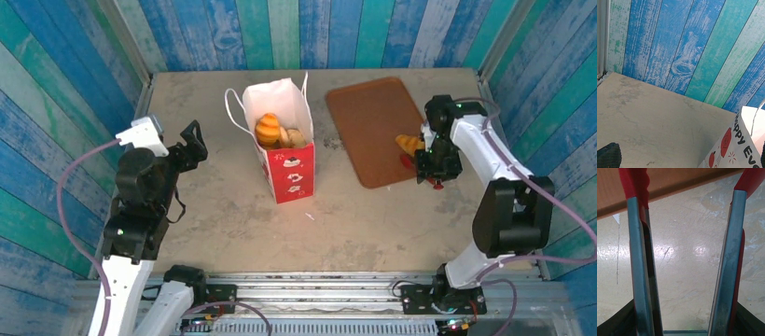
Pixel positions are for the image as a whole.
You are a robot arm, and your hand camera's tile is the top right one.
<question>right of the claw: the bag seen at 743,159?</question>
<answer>yes</answer>
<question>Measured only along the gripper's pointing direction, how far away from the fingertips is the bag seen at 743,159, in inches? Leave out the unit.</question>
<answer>4.1</answer>
